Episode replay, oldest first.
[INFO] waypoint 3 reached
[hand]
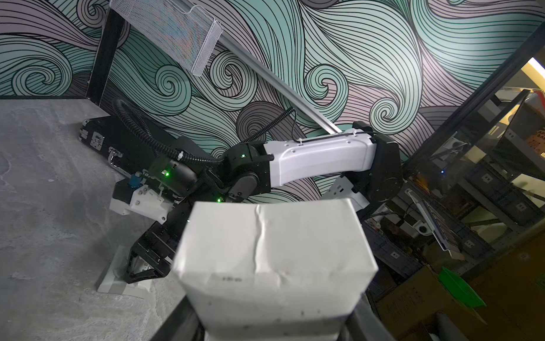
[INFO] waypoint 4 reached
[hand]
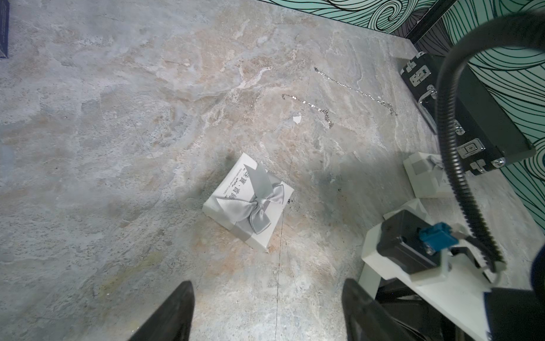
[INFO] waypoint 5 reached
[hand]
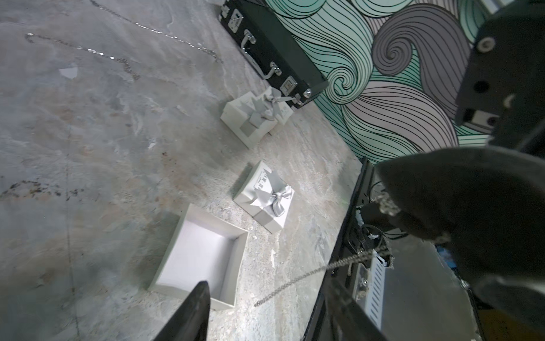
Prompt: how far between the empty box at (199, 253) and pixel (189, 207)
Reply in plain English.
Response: The empty box at (199, 253) and pixel (189, 207) are 49 millimeters apart.

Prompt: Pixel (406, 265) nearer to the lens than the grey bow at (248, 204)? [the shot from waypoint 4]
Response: yes

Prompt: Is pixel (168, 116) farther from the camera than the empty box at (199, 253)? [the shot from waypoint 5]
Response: yes

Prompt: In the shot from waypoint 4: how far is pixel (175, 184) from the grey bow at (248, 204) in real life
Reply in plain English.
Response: Between the grey bow at (248, 204) and pixel (175, 184), the distance is 91 millimeters.

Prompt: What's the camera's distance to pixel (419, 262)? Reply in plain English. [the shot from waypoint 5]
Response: Measured from the camera, pixel (419, 262) is 533 millimeters away.

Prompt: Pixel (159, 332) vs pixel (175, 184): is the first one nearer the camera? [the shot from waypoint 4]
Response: yes

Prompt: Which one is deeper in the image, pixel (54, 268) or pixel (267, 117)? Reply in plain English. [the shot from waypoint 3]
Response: Ranking pixel (267, 117) and pixel (54, 268) by depth, the farther comes out as pixel (267, 117).

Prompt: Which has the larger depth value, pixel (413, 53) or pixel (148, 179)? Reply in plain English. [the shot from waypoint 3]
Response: Between pixel (413, 53) and pixel (148, 179), the more distant from the lens is pixel (413, 53).

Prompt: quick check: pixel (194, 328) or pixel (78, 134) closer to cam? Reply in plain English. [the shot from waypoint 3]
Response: Of the two, pixel (194, 328) and pixel (78, 134), the one nearest the camera is pixel (194, 328).

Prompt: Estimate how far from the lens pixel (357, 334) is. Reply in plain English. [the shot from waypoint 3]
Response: Seen from the camera, pixel (357, 334) lies at a depth of 61 millimeters.

